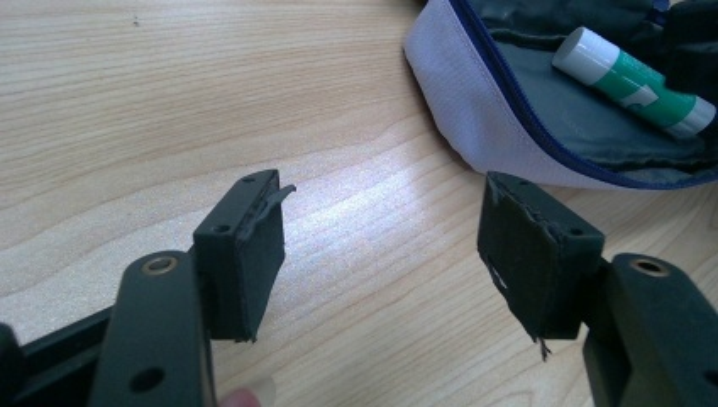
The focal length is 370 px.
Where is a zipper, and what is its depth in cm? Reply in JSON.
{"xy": [554, 148], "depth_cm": 14.2}
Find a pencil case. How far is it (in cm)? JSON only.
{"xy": [529, 126], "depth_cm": 14.3}
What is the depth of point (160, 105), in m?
0.144
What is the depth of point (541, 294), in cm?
7.8
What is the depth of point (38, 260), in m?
0.110
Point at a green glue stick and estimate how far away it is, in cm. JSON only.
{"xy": [590, 58], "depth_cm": 21.6}
